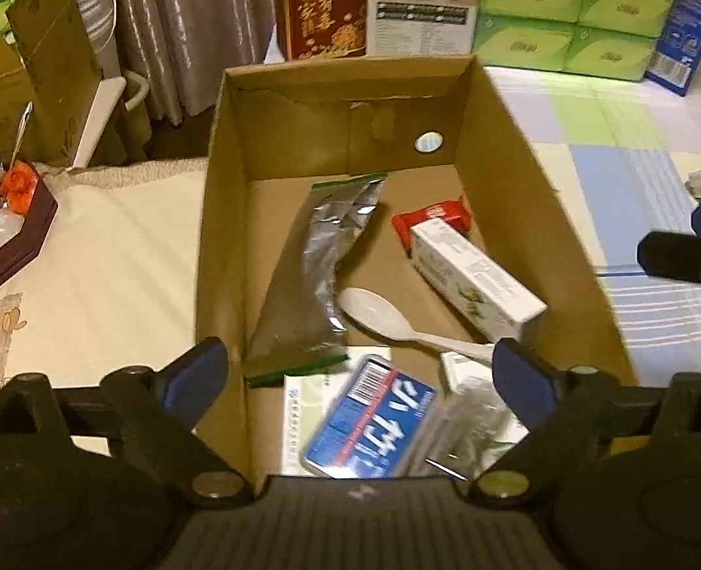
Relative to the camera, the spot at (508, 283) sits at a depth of 319 millimeters.
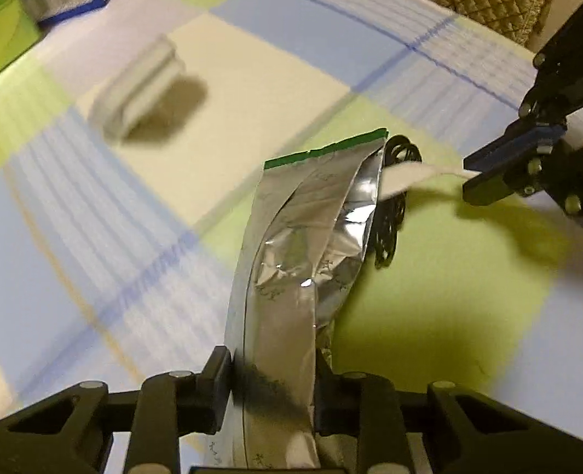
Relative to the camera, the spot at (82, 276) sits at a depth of 215 millimeters.
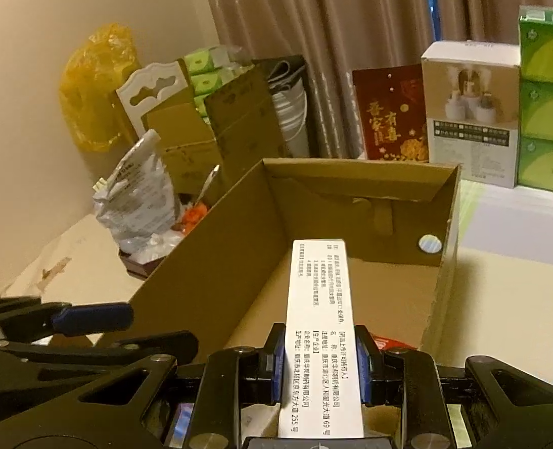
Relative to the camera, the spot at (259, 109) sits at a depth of 1271 millimeters.
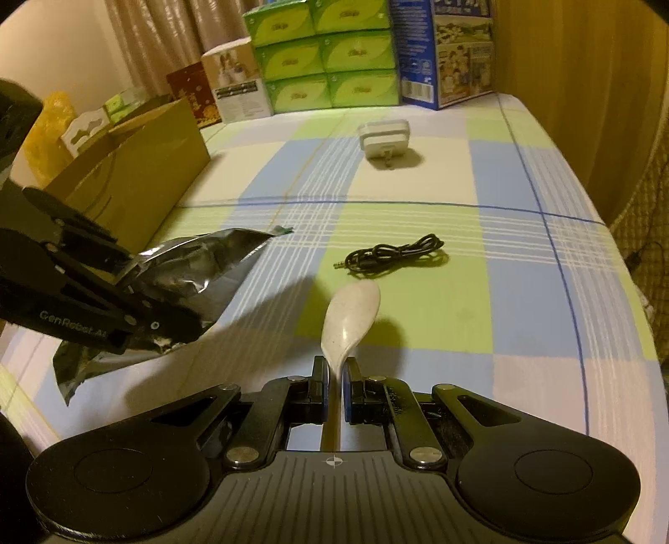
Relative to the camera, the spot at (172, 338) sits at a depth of 157 millimeters.
